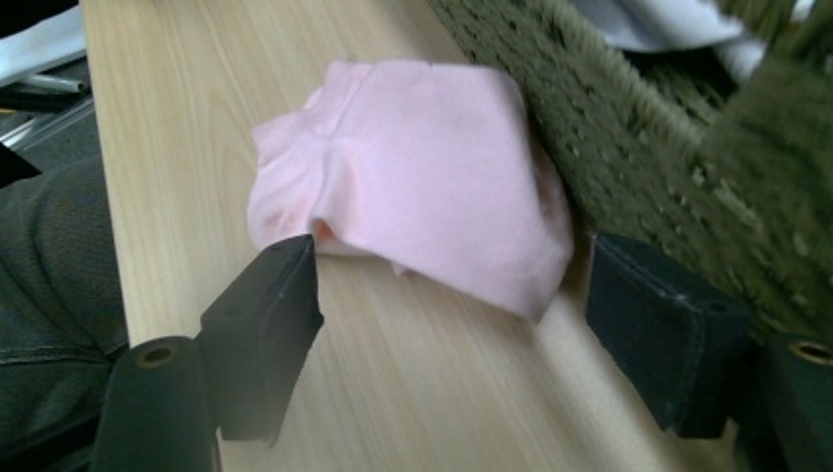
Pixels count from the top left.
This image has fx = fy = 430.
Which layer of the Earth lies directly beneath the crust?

The mantle

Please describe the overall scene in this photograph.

A crumpled piece of light pink fabric lies on a light wood-grain surface between two dark gripper fingers. A woven, olive-brown basket with some pale material inside stands to the right. At the left edge, part of a person's dark trousers is visible beside the surface.

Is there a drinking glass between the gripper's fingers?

No, there is no drinking glass between the gripper's fingers.

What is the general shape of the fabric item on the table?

The fabric item has an irregular, crumpled shape with folds on one side.

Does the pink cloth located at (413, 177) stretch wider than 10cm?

Nope.

